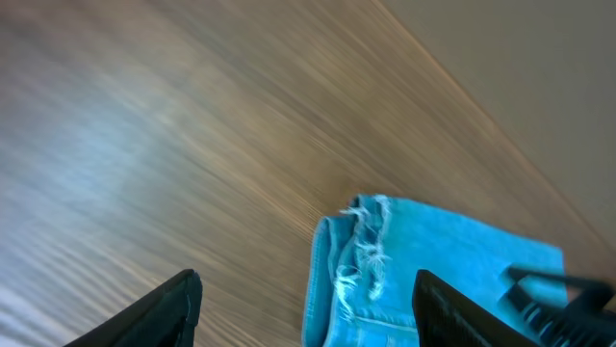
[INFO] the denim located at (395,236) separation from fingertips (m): 0.314
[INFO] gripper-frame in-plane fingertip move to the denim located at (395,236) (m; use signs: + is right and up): (0.107, -0.167)
